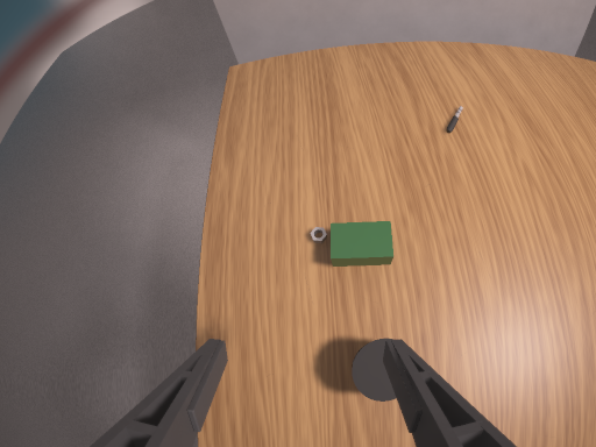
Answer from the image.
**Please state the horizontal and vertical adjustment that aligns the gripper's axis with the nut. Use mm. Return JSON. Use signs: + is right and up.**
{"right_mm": 14, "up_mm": 4}

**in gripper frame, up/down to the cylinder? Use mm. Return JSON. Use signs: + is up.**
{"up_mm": -89}

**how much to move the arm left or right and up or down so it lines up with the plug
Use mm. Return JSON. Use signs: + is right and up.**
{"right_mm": 211, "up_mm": 151}

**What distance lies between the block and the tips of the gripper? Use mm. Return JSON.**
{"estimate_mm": 190}

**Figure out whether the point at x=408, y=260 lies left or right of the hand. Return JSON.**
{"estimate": "right"}

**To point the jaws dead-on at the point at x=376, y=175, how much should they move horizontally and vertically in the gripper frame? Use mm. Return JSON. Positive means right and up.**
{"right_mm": 88, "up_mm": 67}

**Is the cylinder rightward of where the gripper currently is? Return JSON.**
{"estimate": true}

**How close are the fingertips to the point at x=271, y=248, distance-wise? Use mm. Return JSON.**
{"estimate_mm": 227}

